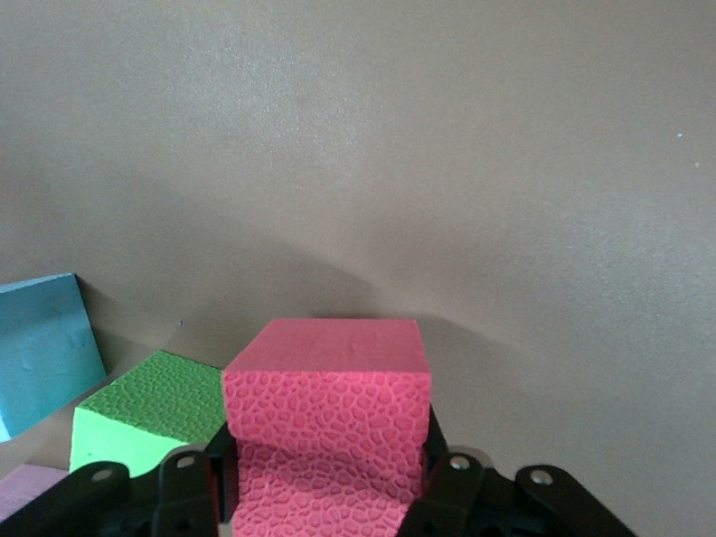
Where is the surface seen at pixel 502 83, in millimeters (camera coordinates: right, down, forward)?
(60, -80, 182)

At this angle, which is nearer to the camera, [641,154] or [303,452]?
[303,452]

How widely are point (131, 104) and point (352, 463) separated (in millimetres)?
186

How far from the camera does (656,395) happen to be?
0.20 m

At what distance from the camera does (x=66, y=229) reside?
0.714 feet

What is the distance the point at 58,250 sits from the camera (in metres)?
0.22

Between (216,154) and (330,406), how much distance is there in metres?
0.13

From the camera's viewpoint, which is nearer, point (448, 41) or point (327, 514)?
point (327, 514)

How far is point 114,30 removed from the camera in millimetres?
194

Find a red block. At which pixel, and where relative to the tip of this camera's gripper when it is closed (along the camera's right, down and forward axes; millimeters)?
(327, 403), offset (0, -24, -37)

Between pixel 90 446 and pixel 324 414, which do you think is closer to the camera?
pixel 324 414

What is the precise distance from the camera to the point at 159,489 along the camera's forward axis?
0.337 ft

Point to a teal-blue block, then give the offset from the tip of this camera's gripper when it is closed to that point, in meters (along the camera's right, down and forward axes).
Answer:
(40, 346), offset (-0.138, -0.029, 0.034)

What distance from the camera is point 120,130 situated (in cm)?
20.4

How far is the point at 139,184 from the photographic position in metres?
0.21

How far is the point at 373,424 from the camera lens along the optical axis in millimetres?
128

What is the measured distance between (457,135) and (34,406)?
0.727 feet

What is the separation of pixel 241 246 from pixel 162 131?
6.4 cm

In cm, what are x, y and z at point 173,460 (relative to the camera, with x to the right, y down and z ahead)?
(-5.0, 5.0, 11.5)
